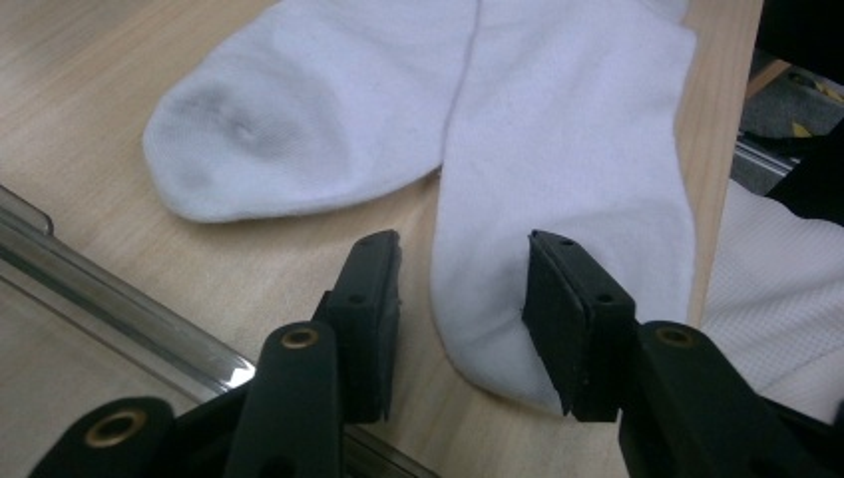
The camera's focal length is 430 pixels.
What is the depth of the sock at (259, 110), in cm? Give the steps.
Physical size ~ 8.1 cm
Endpoints: (156, 110), (448, 110)
Apparent size = 448 - 156 = 292 px
Depth = focal length * physical size / apparent size = 430 * 8.1 / 292 = 11.9 cm
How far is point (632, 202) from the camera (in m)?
0.125
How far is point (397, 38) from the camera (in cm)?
15.0
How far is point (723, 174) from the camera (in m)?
0.154
